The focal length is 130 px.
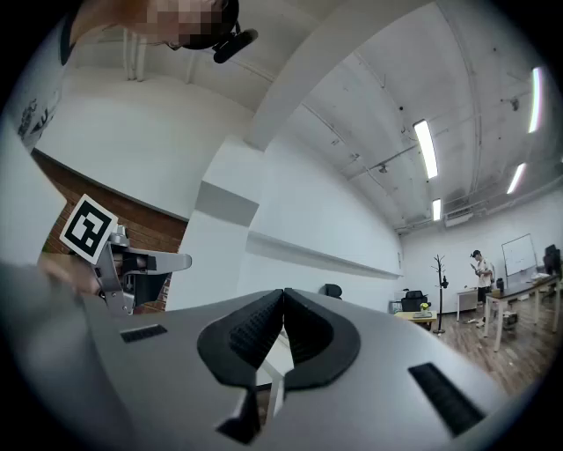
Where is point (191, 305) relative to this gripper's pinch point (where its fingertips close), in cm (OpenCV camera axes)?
(-54.5, 44.2, 53.4)

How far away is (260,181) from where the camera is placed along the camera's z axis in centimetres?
97.8

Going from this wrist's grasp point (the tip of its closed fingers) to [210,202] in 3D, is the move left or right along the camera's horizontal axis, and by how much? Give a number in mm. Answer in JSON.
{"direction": "left", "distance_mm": 467}

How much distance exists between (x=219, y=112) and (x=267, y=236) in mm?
1541

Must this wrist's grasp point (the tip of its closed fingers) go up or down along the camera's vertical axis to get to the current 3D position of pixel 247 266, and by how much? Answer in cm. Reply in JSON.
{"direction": "down", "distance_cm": 31.0}

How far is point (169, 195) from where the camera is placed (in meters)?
0.774

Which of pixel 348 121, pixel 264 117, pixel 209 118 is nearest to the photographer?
pixel 264 117

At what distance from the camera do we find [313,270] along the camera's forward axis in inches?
58.80

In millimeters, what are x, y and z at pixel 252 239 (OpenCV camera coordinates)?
(-271, 138, 1170)

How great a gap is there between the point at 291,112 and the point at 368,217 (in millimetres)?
2616

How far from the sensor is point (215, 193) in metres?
0.790

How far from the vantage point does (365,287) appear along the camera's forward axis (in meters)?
2.137

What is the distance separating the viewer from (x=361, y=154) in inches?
82.48

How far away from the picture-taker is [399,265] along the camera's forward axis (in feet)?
11.759

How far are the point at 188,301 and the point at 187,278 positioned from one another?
14.2 cm

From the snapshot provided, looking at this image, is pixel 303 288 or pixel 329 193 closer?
pixel 303 288

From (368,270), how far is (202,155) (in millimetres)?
3178

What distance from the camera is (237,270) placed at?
861mm

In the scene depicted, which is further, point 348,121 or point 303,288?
point 348,121

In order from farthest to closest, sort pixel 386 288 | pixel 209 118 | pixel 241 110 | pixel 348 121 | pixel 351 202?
pixel 386 288, pixel 351 202, pixel 348 121, pixel 241 110, pixel 209 118

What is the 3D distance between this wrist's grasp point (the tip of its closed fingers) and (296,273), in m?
1.336

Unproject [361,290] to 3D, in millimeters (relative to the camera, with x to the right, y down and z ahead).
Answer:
(1406, 1185, 2025)

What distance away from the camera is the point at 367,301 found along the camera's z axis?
208.5 centimetres

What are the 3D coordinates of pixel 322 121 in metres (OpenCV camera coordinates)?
(0.561, -1.423, 1.552)

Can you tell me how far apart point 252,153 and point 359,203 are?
7.572 feet

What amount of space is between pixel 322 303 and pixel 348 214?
2.224 m

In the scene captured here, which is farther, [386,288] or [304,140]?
[386,288]
